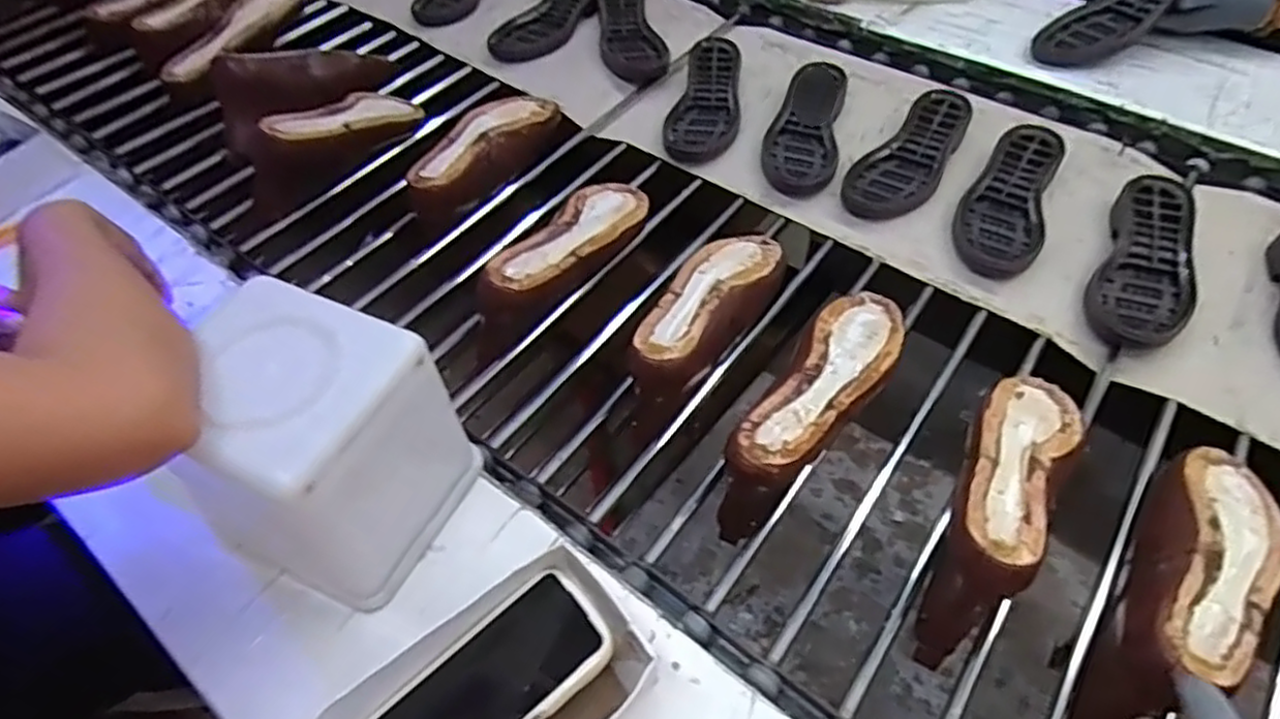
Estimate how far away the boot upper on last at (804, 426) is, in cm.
65.4
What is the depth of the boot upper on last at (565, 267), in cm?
75.2
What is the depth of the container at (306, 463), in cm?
51.1
